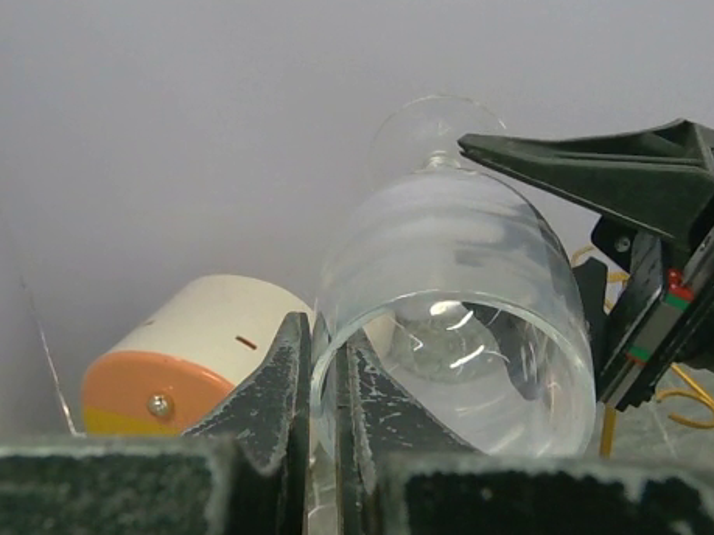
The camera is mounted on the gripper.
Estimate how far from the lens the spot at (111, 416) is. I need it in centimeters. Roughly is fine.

About 60cm.

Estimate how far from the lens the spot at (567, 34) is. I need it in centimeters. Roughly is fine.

About 67cm.

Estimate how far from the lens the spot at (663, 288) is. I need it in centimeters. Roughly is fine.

About 20cm.

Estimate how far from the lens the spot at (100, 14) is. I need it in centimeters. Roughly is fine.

About 58cm.

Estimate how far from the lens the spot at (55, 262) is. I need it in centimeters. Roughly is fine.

About 70cm.

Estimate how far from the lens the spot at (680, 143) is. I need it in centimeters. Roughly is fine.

About 24cm.

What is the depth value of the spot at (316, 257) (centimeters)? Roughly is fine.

About 76cm.

